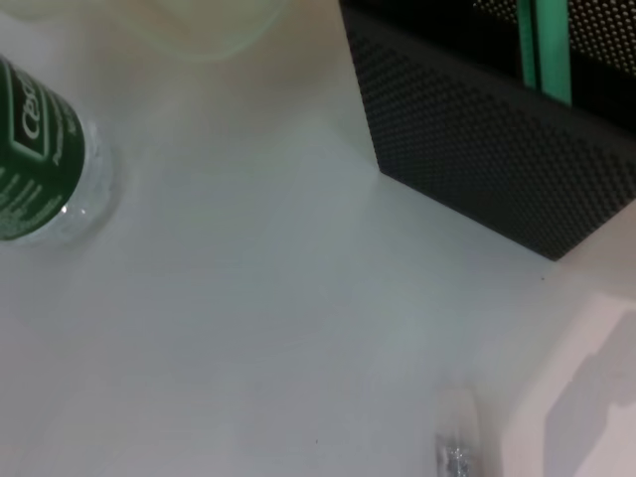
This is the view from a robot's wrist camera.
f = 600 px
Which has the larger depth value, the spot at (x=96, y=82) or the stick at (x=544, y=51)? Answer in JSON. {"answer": "spot at (x=96, y=82)"}
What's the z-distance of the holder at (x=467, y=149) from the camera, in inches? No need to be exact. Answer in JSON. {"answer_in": 6}
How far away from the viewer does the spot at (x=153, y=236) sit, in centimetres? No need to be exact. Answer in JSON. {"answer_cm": 24}
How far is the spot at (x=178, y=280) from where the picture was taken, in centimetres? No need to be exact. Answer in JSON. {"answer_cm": 23}
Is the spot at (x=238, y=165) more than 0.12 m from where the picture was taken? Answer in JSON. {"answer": true}
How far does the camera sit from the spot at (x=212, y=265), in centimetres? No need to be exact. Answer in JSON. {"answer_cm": 23}
